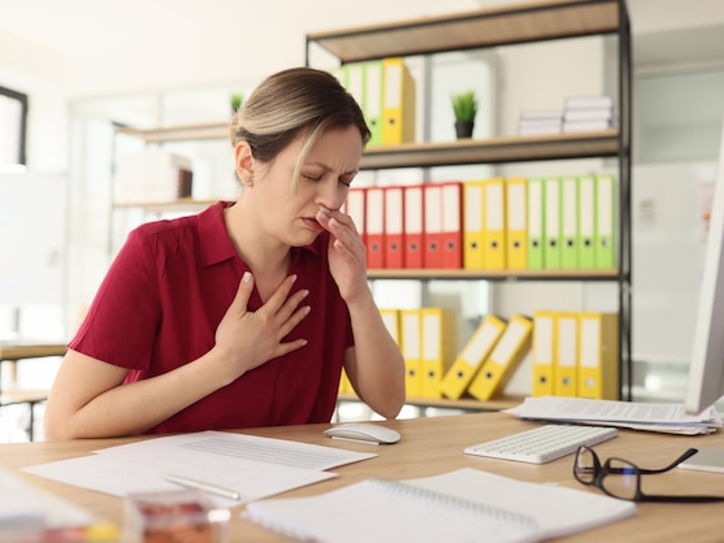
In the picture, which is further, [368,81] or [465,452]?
[368,81]

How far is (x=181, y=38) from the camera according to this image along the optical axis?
5435 millimetres

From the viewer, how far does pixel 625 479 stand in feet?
3.13

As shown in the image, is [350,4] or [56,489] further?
[350,4]

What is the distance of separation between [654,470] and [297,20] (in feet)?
14.9

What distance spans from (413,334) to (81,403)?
72.6 inches

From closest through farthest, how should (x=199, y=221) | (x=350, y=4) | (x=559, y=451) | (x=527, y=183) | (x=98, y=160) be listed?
(x=559, y=451) → (x=199, y=221) → (x=527, y=183) → (x=350, y=4) → (x=98, y=160)

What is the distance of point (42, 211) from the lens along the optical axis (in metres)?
5.51

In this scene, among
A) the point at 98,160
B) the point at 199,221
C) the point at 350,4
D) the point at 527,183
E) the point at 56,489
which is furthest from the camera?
the point at 98,160

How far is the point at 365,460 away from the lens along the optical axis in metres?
1.05

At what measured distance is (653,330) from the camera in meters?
3.98

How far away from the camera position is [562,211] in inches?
107

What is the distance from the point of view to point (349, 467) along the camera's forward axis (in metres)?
1.01

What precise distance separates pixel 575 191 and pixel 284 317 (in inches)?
65.7

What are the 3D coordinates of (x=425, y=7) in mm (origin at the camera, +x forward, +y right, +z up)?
(4656, 388, 1611)

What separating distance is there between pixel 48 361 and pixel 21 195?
1292 mm

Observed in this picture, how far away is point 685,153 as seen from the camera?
4557mm

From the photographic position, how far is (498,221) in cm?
280

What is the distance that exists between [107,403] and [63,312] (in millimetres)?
4958

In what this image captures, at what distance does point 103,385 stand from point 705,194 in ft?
11.3

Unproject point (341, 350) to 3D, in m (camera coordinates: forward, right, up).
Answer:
(1.56, -0.04, -0.16)

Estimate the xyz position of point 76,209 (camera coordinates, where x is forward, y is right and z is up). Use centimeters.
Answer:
(582, -218, 47)

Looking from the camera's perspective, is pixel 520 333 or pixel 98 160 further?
pixel 98 160
